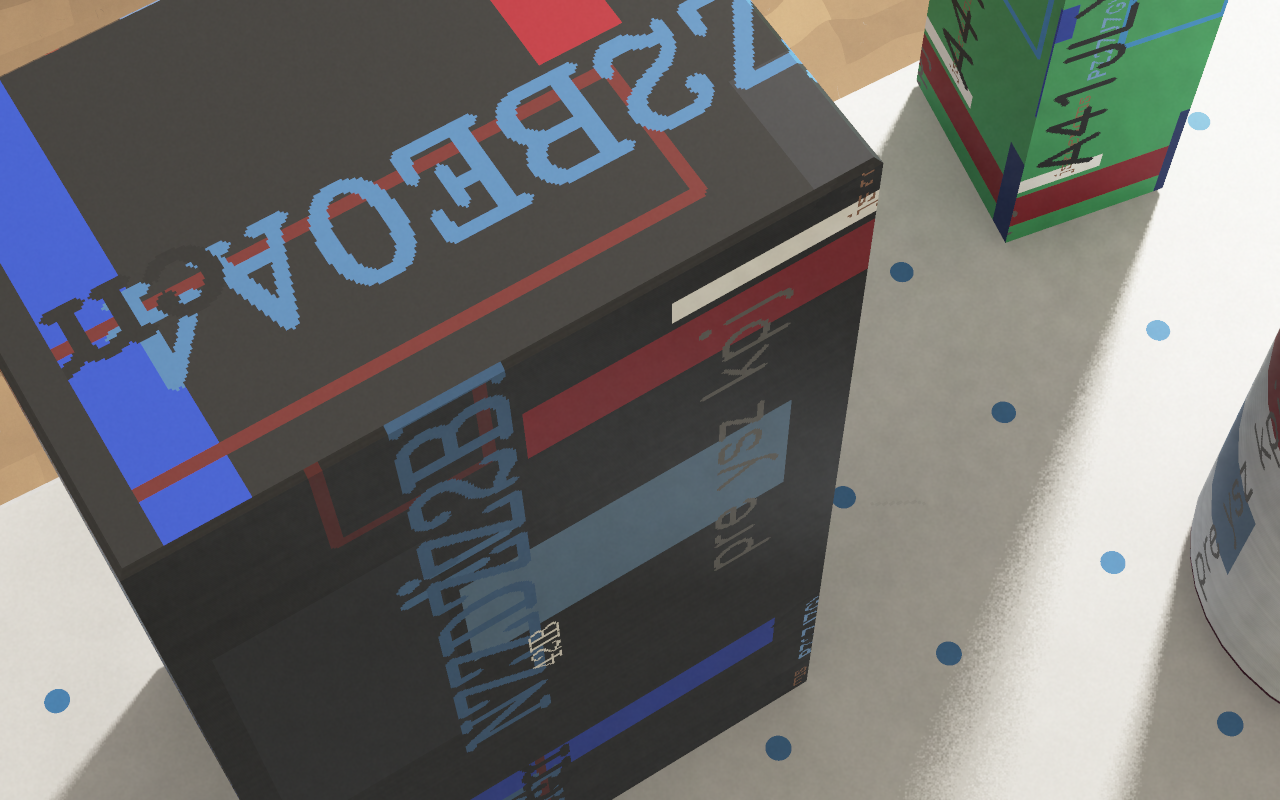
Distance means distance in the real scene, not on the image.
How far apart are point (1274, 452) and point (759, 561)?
8.2 cm

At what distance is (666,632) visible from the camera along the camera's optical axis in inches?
12.92

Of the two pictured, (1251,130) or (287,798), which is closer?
(287,798)

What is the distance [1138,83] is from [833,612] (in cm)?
10.8

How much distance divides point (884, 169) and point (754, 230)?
20.1 cm

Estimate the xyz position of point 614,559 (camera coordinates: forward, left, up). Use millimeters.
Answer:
(294, 3, -21)

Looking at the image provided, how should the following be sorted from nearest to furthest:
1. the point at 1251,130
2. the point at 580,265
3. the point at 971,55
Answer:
the point at 580,265
the point at 971,55
the point at 1251,130

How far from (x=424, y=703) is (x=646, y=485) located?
4.4 cm

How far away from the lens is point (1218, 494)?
37.5cm

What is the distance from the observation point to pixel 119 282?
240mm

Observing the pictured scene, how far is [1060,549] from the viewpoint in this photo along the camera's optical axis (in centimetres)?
40.1

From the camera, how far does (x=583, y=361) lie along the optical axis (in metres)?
0.244

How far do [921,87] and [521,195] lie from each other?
21.7 centimetres

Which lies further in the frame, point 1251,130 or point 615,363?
point 1251,130

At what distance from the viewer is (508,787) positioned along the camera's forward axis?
1.127ft

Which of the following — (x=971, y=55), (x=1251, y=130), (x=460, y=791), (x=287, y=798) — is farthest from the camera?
(x=1251, y=130)

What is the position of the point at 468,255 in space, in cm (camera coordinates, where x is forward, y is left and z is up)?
(24.1, 1.8, 1.6)

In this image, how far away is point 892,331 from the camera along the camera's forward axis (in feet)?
1.384

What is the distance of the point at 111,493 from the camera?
0.748 ft

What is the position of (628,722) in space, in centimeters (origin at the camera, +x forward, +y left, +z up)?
(35.1, 0.2, -5.1)

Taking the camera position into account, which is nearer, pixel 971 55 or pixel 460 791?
pixel 460 791

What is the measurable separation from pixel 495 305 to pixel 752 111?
0.037m

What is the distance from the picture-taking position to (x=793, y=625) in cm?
36.0
